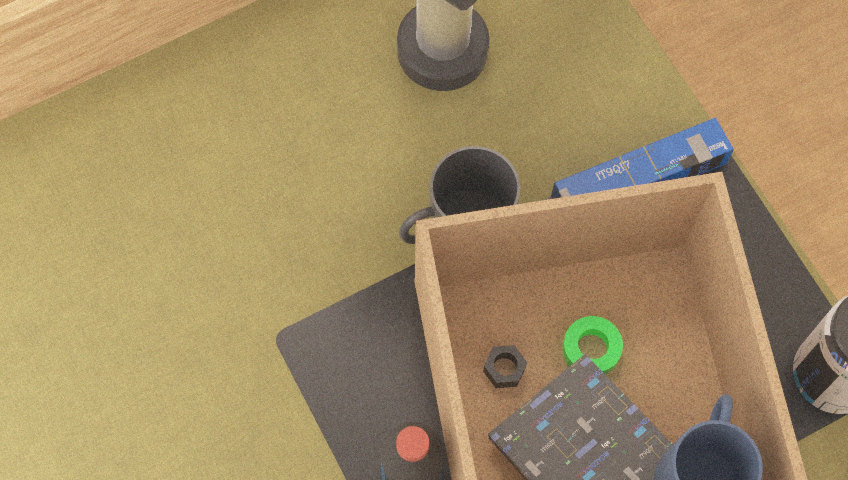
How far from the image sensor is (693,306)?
5.073 feet

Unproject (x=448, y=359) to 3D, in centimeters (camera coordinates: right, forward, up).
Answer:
(2.2, 134.8, -10.9)

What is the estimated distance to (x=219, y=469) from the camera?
148.1 cm

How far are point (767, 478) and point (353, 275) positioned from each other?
1.546ft

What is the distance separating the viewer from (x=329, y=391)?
151.1 cm

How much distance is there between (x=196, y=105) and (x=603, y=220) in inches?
18.93

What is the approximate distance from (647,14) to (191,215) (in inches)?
55.25

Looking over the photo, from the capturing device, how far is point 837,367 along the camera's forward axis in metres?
1.400

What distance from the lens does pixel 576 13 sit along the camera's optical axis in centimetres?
168.0

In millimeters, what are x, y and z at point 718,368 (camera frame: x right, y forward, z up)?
(302, 1511, -132)

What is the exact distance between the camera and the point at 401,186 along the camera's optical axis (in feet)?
5.241

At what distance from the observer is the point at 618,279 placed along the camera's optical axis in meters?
1.556

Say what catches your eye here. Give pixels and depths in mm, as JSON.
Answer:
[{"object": "box", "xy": [655, 162], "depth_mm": 1568}, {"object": "nut", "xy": [507, 354], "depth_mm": 1510}]

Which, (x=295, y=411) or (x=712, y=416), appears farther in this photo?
(x=295, y=411)

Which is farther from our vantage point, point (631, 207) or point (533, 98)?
point (533, 98)

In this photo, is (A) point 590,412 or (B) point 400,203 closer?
(A) point 590,412

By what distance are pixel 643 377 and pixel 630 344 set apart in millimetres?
37

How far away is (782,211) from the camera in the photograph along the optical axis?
260.8 cm
